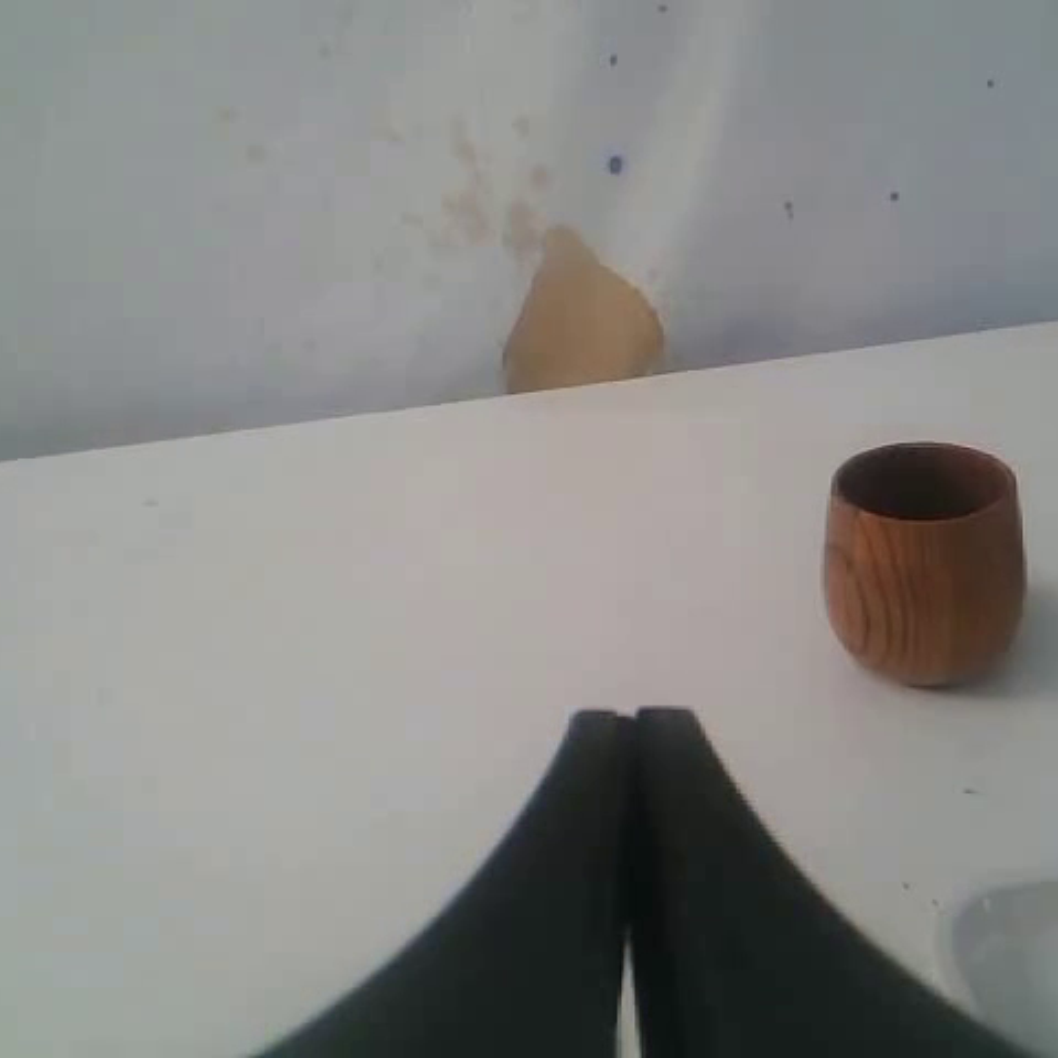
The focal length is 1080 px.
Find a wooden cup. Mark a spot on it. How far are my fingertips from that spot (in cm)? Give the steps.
Where the fingertips would meet: at (629, 769), depth ≈ 12.0 cm
Wooden cup: at (922, 552), depth ≈ 38.1 cm
Ahead = object depth − fingertip depth = 38.1 − 12.0 = 26.1 cm
Right of the fingertips ≈ 10.6 cm
Down from the fingertips ≈ -0.7 cm
Total distance = √(ahead² + right² + down²) = √(26.1² + 10.6² + (-0.7)²) = 28.2 cm
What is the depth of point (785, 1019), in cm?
6.3
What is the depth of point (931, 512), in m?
0.432
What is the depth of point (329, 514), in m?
0.619
